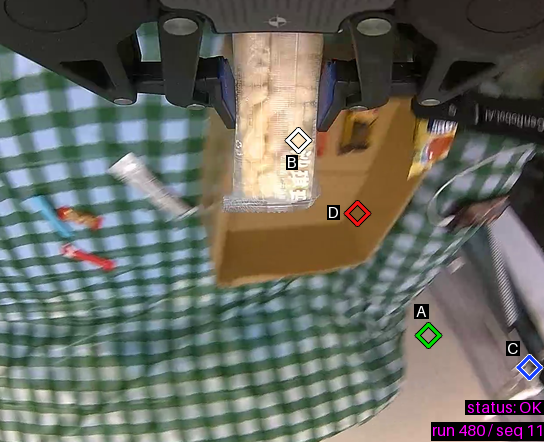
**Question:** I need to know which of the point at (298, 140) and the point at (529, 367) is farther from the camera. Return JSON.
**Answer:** {"answer": "point at (529, 367)"}

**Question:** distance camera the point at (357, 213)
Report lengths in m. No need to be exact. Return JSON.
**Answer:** {"answer_m": 0.60}

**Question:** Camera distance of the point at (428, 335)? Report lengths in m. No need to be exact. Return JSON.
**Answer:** {"answer_m": 1.07}

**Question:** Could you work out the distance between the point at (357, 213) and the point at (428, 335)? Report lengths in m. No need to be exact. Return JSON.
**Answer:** {"answer_m": 0.77}

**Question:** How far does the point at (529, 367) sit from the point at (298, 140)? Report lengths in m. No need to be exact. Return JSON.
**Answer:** {"answer_m": 0.98}

